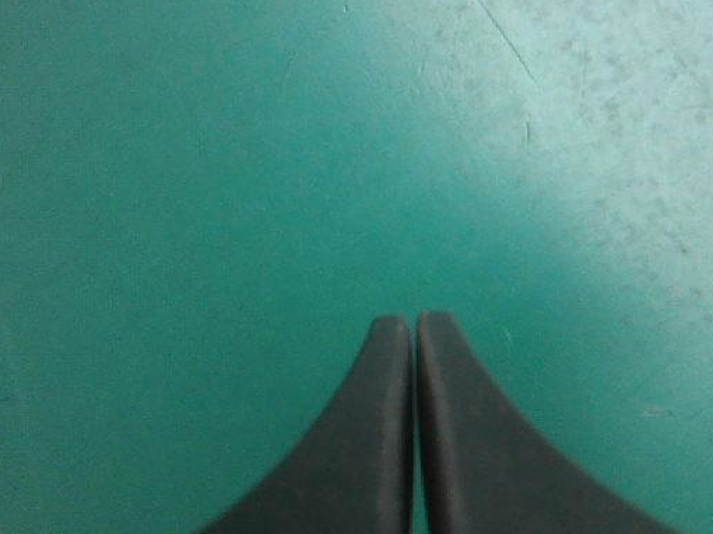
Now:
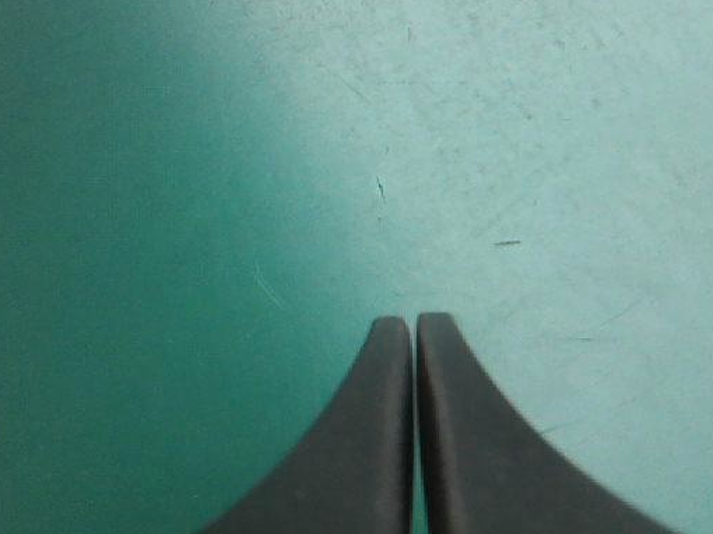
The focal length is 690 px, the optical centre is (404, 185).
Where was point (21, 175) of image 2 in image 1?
[119, 311]
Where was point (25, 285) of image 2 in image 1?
[154, 433]
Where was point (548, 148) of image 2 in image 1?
[708, 294]
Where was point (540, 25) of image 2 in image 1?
[700, 118]
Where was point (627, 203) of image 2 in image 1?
out of view
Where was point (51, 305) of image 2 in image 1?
[183, 455]
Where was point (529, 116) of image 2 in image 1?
[684, 250]
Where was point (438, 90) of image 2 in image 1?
[569, 211]
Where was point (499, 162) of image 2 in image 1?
[648, 310]
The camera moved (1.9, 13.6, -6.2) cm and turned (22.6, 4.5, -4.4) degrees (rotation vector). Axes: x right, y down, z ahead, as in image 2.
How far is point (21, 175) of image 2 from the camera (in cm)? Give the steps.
Same point in image 1: (119, 311)
Lens distortion: small
Without the rotation = (119, 311) rotated by (-22.6, -4.5, 4.4) degrees = (-25, 613)
Parallax in y = 613 - 175 = 438 px
Pixels from centre = 613 - 185 = 428 px
Depth = (focal length * move down - pixels from centre * move ahead) / parallax = (690 * 13.6 - 428 * (-6.2)) / 438 = (9384 - (-2653.6)) / 438 = 12037.6 / 438 = 27.5 cm
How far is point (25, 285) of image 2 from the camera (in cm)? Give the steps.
Same point in image 1: (154, 433)
Lens distortion: small
Without the rotation = (154, 433) rotated by (-22.6, -4.5, 4.4) degrees = (-26, 802)
Parallax in y = 802 - 285 = 517 px
Pixels from centre = 802 - 185 = 617 px
Depth = (focal length * move down - pixels from centre * move ahead) / parallax = (690 * 13.6 - 617 * (-6.2)) / 517 = (9384 - (-3825.4)) / 517 = 13209.4 / 517 = 25.6 cm
